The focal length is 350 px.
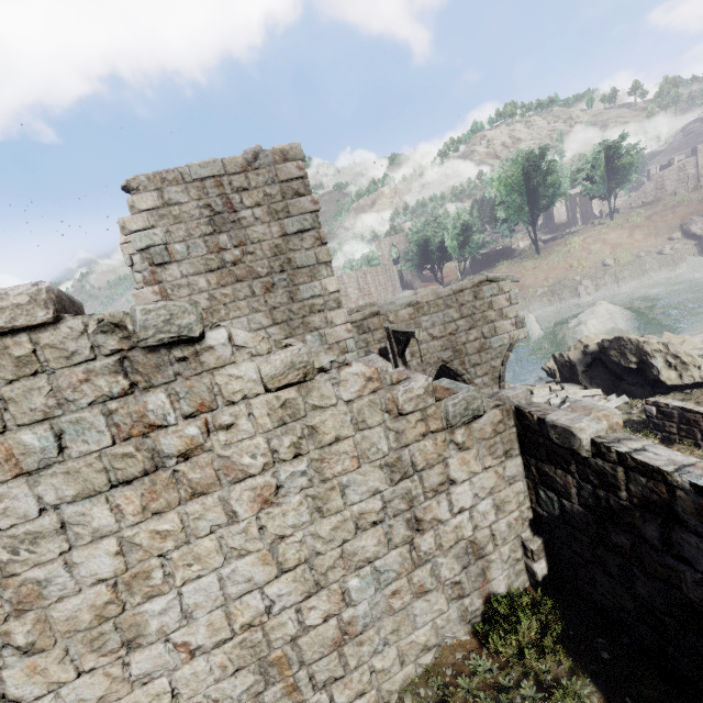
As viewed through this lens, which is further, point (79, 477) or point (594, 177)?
point (594, 177)

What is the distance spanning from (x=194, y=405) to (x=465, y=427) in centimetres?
393

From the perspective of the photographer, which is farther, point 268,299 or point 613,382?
point 613,382

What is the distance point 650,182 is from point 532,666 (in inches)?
2496

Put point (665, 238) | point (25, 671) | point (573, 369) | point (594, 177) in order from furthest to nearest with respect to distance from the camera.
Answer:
point (594, 177)
point (665, 238)
point (573, 369)
point (25, 671)

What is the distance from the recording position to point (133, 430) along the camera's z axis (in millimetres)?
3938

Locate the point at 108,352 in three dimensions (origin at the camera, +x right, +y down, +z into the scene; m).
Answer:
(-2.64, 0.01, 3.82)

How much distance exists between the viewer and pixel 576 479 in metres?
5.04

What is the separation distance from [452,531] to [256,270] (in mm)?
7103

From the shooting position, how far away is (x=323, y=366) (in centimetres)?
466

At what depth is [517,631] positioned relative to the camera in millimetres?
5324

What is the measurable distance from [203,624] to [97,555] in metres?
1.54

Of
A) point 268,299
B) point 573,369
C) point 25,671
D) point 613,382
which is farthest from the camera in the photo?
point 573,369

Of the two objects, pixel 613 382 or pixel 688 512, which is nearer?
pixel 688 512

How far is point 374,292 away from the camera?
36.7 metres

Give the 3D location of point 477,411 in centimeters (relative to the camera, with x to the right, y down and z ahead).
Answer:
(196, 93, 548)

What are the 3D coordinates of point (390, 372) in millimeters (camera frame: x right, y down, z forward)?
(556, 306, 5016)

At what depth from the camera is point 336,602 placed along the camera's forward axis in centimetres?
491

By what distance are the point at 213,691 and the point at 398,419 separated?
4.14 metres

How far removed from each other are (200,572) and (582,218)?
76.3m

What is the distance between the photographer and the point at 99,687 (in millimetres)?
3979

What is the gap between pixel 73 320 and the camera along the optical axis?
3697 mm

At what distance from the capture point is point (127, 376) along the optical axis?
3.89 m
